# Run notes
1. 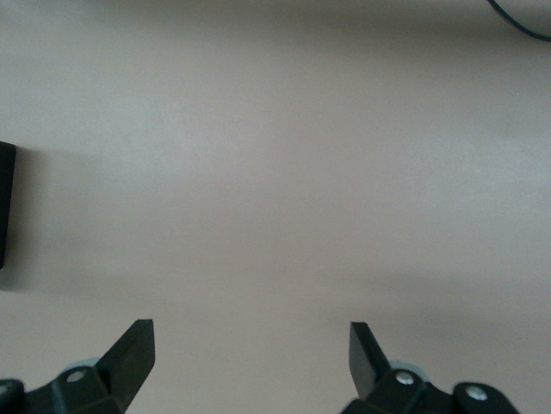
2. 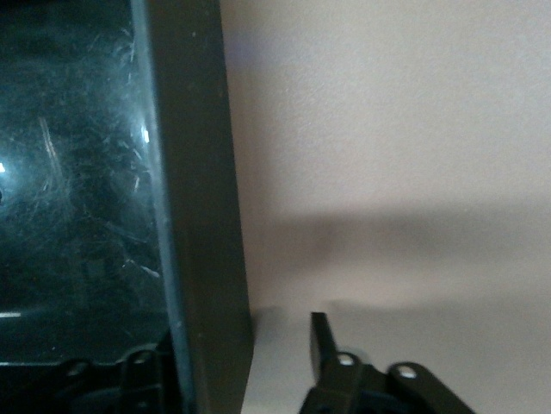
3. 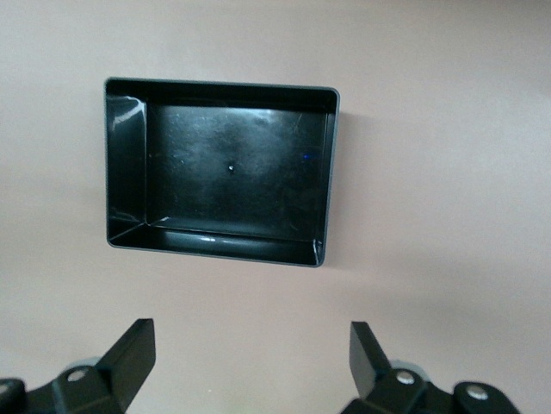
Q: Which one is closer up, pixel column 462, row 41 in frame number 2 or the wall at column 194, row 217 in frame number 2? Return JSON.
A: {"value": "wall at column 194, row 217 in frame number 2"}
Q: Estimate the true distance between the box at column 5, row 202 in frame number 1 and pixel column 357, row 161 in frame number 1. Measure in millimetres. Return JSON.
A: {"value_mm": 597}
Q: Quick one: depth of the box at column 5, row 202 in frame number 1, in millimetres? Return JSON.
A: {"value_mm": 561}
